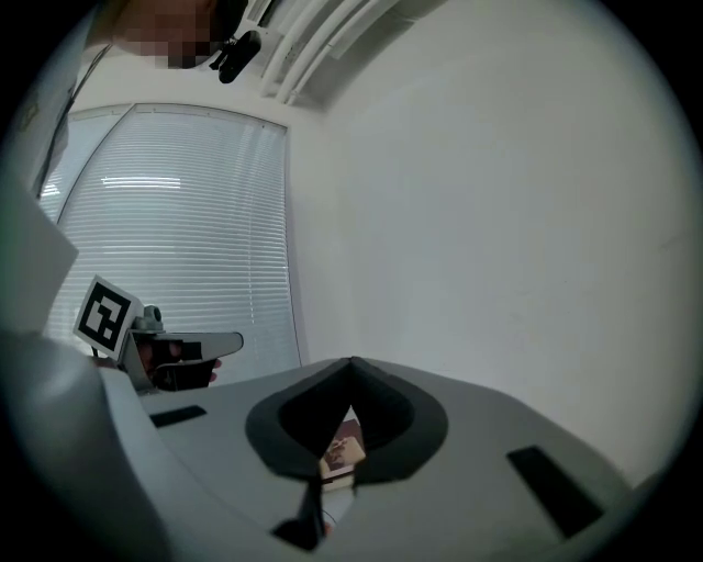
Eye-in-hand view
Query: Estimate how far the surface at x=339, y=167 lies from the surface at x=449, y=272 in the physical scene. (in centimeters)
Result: 83.0cm.
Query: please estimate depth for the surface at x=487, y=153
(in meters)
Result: 0.321m.
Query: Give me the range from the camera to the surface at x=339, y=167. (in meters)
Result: 0.853m.
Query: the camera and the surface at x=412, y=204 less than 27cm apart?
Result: No.
